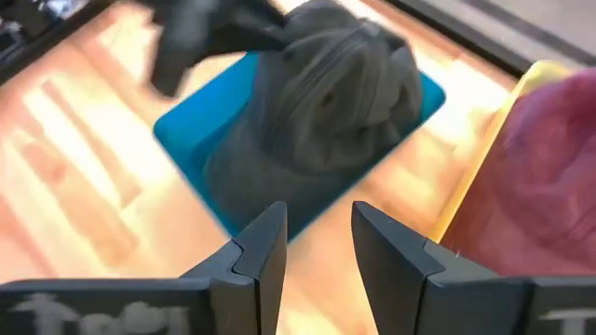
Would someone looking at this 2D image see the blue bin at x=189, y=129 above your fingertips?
Yes.
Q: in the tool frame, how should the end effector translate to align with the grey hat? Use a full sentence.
Pointing the fingers straight at the grey hat calls for a shift of 0.017 m to the right and 0.009 m up.
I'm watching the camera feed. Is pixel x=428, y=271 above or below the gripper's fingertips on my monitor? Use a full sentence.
Pixel x=428, y=271 appears below the gripper's fingertips in the camera image.
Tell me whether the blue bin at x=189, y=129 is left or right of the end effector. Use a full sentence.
From the hand's current position, the blue bin is to the left.
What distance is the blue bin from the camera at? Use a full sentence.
The blue bin lies at roughly 0.361 m from the camera.
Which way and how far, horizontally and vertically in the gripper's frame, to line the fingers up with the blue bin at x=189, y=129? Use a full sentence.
The in-plane displacement from the gripper axis to the blue bin at x=189, y=129 amounts to 0.141 m to the left and 0.028 m down.
